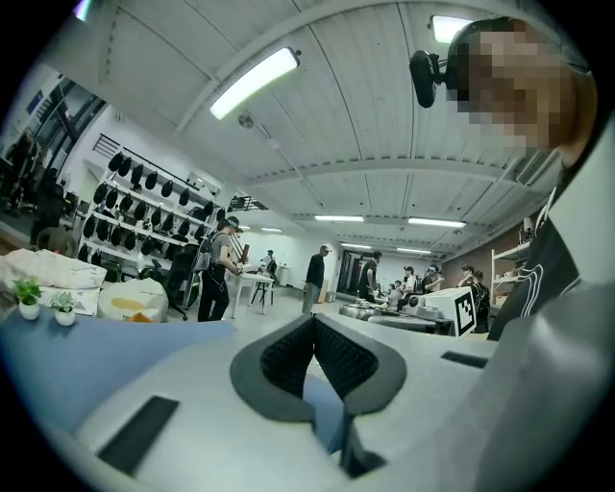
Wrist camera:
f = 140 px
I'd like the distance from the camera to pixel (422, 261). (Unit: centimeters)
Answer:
425.9 cm.
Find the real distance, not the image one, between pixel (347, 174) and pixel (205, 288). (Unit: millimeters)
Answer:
2546 mm.
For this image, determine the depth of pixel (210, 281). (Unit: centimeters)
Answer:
144.2 cm.
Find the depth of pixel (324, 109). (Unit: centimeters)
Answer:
131.6 cm.
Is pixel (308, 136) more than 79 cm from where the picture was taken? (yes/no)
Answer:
Yes.
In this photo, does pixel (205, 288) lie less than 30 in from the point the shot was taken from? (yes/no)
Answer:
No.
